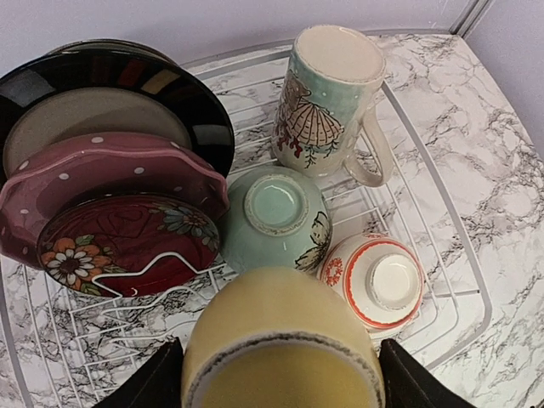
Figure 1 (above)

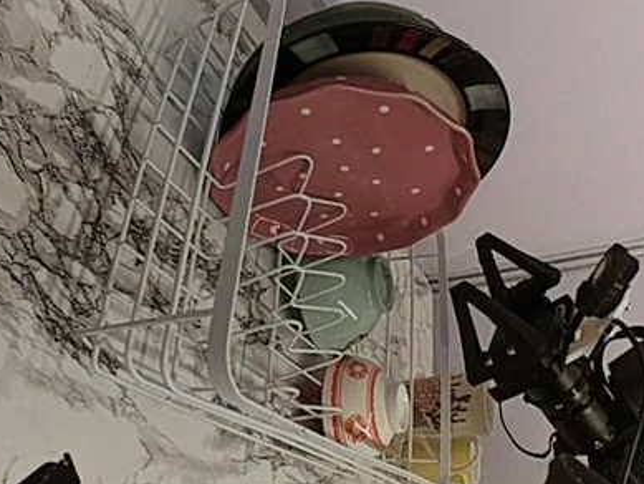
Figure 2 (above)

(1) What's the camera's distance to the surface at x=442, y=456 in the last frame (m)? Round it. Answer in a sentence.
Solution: Measured from the camera, the surface at x=442, y=456 in the last frame is 0.53 m away.
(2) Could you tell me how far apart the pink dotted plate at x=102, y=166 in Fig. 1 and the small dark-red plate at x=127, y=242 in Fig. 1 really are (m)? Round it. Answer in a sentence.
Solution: The pink dotted plate at x=102, y=166 in Fig. 1 and the small dark-red plate at x=127, y=242 in Fig. 1 are 0.08 m apart.
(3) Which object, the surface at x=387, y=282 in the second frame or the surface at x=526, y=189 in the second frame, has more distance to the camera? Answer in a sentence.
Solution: Seen from the camera, of the surface at x=387, y=282 in the second frame and the surface at x=526, y=189 in the second frame the further one is the surface at x=526, y=189 in the second frame.
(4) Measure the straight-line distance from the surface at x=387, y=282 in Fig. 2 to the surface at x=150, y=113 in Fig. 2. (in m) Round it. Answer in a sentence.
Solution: Measured point to point, the surface at x=387, y=282 in Fig. 2 and the surface at x=150, y=113 in Fig. 2 are 0.27 m apart.
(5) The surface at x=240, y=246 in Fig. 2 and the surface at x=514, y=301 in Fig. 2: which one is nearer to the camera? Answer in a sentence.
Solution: Between the surface at x=240, y=246 in Fig. 2 and the surface at x=514, y=301 in Fig. 2, the one closer to the camera is the surface at x=240, y=246 in Fig. 2.
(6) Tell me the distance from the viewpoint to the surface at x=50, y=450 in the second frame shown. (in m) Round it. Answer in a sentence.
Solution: The photo places the surface at x=50, y=450 in the second frame shown at a depth of 0.25 m.
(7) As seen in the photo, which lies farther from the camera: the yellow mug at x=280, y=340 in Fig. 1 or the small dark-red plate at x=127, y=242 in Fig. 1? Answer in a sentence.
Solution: Between the yellow mug at x=280, y=340 in Fig. 1 and the small dark-red plate at x=127, y=242 in Fig. 1, the more distant from the lens is the small dark-red plate.
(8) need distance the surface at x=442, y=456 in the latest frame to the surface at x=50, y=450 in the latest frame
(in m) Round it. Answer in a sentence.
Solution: A straight line from the surface at x=442, y=456 in the latest frame to the surface at x=50, y=450 in the latest frame would be 0.40 m long.
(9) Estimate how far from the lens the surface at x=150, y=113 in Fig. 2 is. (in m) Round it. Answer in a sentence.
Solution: Measured from the camera, the surface at x=150, y=113 in Fig. 2 is 0.37 m away.
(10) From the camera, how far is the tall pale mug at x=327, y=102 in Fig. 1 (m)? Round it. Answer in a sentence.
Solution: The distance between the lens and the tall pale mug at x=327, y=102 in Fig. 1 is 0.20 m.
